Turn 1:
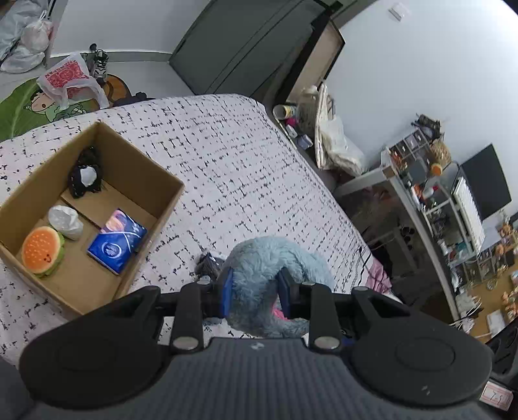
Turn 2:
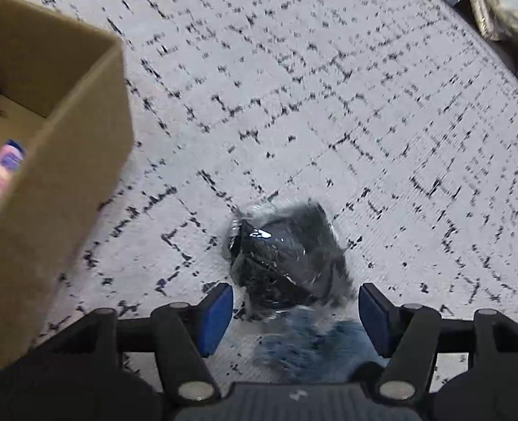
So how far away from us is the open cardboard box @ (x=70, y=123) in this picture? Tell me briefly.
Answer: 0.106 m or so.
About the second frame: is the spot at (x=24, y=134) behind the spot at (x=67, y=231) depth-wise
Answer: yes
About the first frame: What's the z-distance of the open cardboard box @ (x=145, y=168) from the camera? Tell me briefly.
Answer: Roughly 0.280 m.
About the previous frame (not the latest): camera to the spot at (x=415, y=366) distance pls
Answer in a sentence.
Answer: The spot at (x=415, y=366) sits about 0.042 m away.
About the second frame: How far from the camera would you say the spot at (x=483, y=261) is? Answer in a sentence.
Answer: The spot at (x=483, y=261) sits about 0.239 m away.
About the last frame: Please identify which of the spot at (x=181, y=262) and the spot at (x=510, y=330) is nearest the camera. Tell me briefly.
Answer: Closer: the spot at (x=510, y=330)
